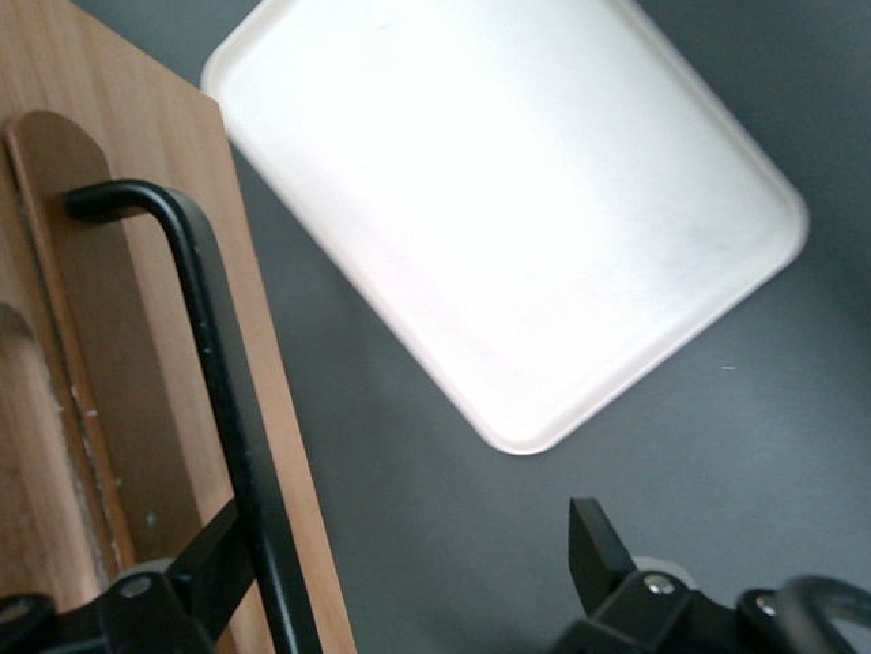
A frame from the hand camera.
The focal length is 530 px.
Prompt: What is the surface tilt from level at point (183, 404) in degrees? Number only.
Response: 87

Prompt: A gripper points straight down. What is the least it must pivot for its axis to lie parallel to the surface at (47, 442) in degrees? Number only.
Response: 62

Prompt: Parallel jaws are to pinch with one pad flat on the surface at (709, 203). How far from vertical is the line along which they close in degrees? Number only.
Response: 0

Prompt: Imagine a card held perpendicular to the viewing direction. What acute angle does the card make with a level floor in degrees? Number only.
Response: 10

